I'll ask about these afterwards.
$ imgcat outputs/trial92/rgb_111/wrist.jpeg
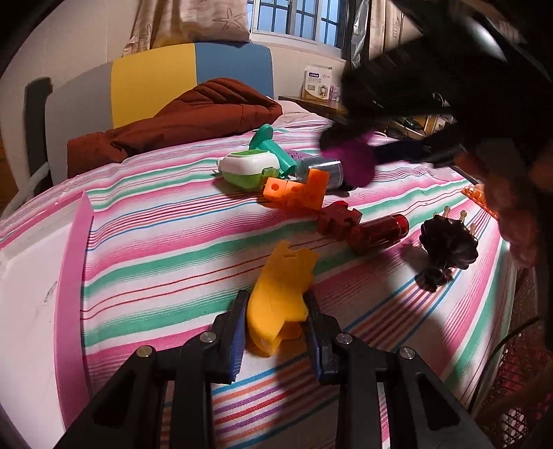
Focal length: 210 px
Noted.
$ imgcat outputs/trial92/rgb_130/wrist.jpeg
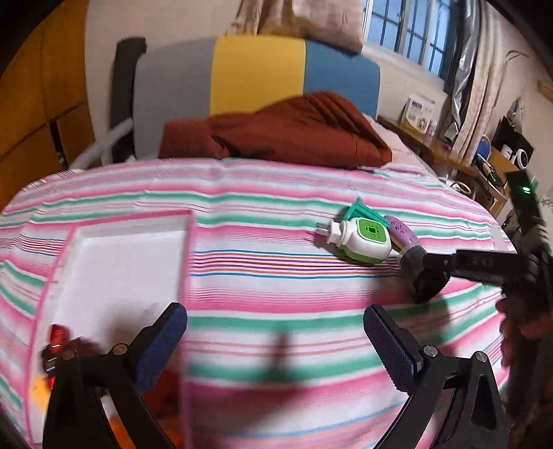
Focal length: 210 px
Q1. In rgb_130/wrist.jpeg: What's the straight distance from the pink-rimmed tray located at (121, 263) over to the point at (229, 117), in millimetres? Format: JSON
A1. {"result_mm": 464}

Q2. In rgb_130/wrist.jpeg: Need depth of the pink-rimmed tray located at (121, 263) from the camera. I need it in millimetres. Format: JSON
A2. {"result_mm": 196}

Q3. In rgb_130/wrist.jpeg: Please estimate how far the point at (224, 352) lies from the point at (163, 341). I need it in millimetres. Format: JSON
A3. {"result_mm": 90}

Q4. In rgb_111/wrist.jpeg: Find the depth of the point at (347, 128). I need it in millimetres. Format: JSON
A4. {"result_mm": 111}

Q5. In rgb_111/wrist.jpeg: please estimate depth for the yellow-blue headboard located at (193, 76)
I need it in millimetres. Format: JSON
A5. {"result_mm": 637}

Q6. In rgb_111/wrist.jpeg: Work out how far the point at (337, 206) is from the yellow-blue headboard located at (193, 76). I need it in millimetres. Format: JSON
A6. {"result_mm": 883}

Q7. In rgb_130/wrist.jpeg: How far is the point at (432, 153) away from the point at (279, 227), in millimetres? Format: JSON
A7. {"result_mm": 890}

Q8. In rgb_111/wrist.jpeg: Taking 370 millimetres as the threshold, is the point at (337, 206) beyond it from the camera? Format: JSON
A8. {"result": false}

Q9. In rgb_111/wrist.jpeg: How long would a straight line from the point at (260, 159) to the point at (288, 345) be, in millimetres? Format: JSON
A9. {"result_mm": 169}

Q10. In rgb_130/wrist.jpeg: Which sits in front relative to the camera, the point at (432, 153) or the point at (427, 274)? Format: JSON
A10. {"result": "point at (427, 274)"}

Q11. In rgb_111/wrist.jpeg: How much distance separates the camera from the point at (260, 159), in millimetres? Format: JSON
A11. {"result_mm": 200}

